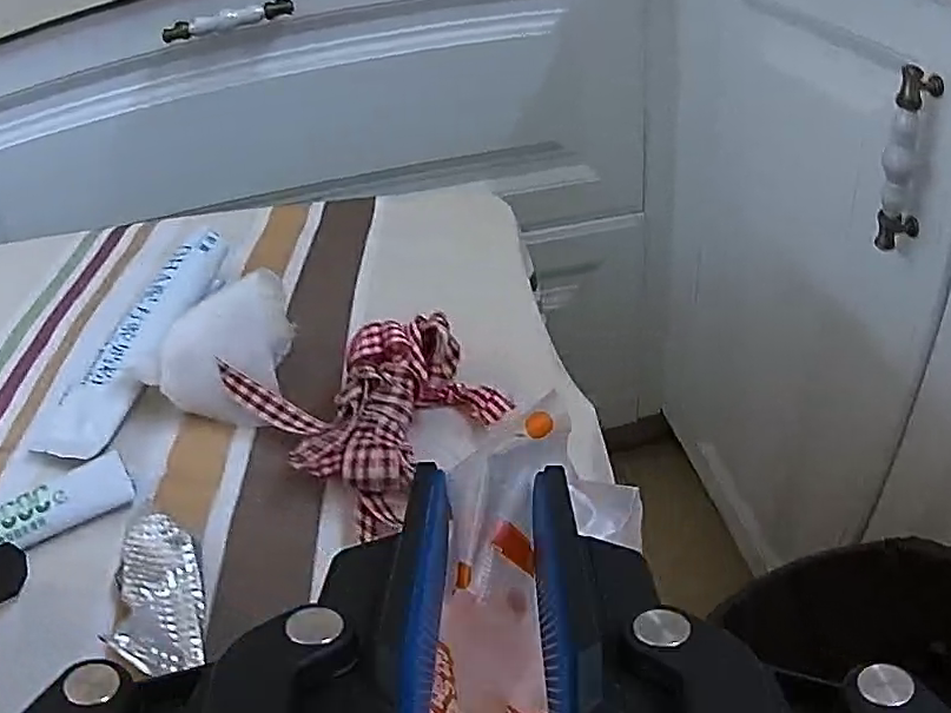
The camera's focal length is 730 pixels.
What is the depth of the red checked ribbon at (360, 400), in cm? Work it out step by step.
Physical size: about 6.7 cm
Edges: (291, 461), (448, 323)
Size in the image = sqrt((448 - 291)^2 + (461 - 323)^2) = 209 px
Depth = focal length * physical size / size in the image = 730 * 6.7 / 209 = 23.4 cm
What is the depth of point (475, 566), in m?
0.123
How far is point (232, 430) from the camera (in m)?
0.250
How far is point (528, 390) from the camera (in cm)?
26.1
